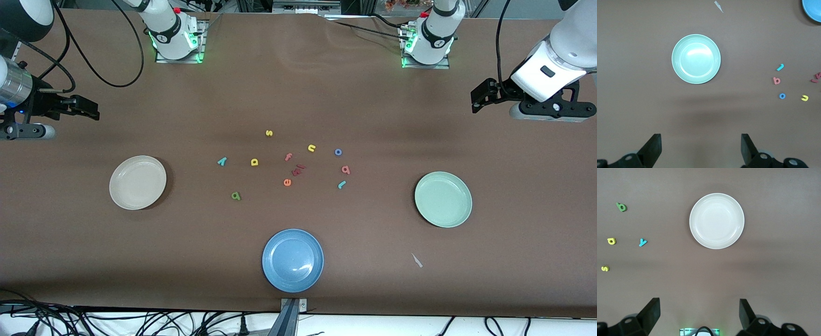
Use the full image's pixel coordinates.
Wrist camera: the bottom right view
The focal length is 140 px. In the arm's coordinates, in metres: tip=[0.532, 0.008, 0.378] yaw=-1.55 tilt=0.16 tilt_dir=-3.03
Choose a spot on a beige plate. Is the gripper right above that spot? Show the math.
Beige plate: pixel (716, 220)
Where the gripper would land: (704, 241)
Error right in the picture ≈ 0.047 m
Error up in the picture ≈ 0.077 m
Picture right, in the arm's axes = (cos(yaw), sin(yaw)) = (cos(-1.55), sin(-1.55)) = (0.021, -1.000)
Picture up, in the arm's axes = (-sin(yaw), cos(yaw)) = (1.000, 0.021)
Move = error right · picture right + error up · picture up = 0.047 · (0.021, -1.000) + 0.077 · (1.000, 0.021) = (0.078, -0.045) m
Goal = tip + move = (0.532, 0.008) + (0.078, -0.045) = (0.610, -0.037) m
Length of the move = √(0.078² + (-0.045)²) = 0.090 m
Lined up (within 0.02 m)? 0.090 ≥ 0.02, so no
